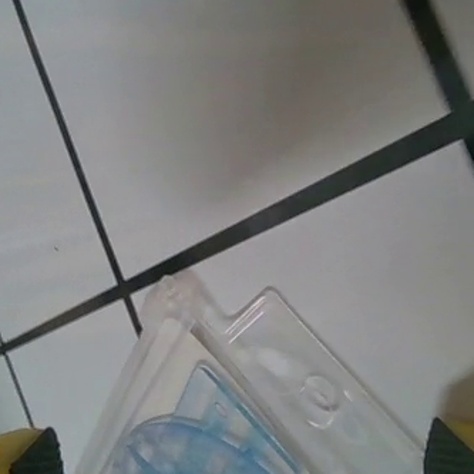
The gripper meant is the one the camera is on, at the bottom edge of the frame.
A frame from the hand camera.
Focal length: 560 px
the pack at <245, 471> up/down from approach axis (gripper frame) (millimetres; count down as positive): 32
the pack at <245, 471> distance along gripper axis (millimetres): 25
